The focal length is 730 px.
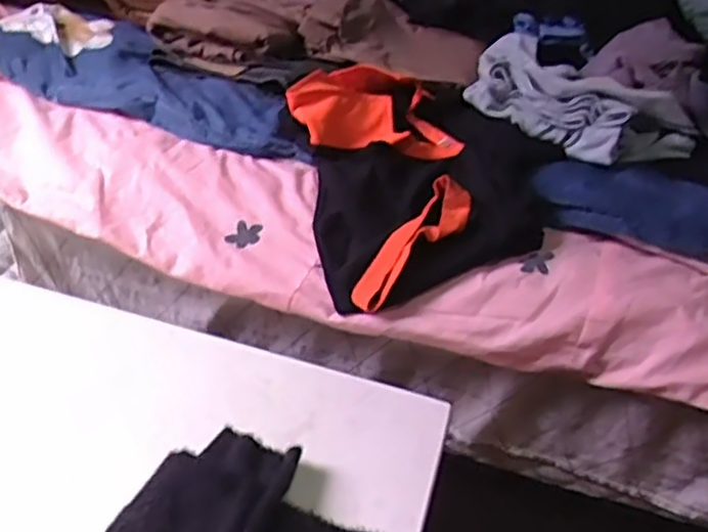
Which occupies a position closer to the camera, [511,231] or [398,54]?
[511,231]

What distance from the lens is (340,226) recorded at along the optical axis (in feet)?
2.307

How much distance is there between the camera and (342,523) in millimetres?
571

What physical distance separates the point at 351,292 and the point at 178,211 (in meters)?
0.194

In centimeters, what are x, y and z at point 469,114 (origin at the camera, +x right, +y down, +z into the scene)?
(12.9, -17.1, 81.6)

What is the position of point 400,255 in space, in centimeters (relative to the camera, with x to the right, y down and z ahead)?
(4.2, -1.0, 65.2)

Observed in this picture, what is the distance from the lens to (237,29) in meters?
0.877

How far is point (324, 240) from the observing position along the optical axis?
693mm

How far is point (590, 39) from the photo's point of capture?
0.925m

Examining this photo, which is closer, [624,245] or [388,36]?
[624,245]

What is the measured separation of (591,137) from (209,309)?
453mm

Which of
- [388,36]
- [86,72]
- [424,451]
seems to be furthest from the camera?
[388,36]

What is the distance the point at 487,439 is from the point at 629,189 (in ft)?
0.953

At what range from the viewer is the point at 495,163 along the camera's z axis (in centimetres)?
72.7

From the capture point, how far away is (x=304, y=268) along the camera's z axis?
684 mm

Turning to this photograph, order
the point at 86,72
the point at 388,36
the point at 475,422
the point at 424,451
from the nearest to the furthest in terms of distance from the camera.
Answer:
the point at 424,451, the point at 475,422, the point at 86,72, the point at 388,36

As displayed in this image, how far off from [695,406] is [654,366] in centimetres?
4.5

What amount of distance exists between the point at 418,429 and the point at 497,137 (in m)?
0.314

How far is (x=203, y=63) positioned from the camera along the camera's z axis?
0.902 metres

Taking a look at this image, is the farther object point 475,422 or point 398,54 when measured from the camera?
point 398,54

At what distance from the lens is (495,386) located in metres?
0.689

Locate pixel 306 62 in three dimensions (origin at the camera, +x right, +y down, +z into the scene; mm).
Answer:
(-60, -254, 909)

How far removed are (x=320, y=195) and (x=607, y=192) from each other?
28.2 cm
